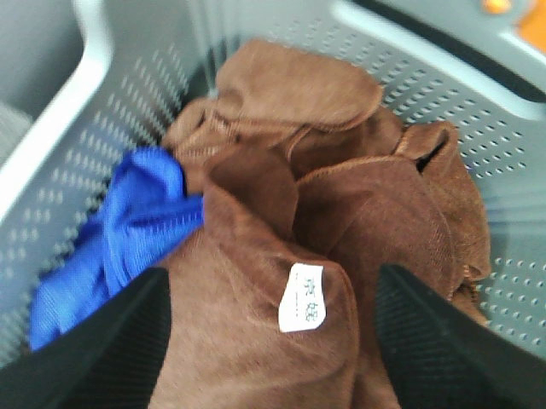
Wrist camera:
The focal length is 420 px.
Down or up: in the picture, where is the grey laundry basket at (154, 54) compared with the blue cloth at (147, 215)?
up
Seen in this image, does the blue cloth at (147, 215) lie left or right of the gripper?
left
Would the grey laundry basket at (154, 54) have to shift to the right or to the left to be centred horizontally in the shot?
right
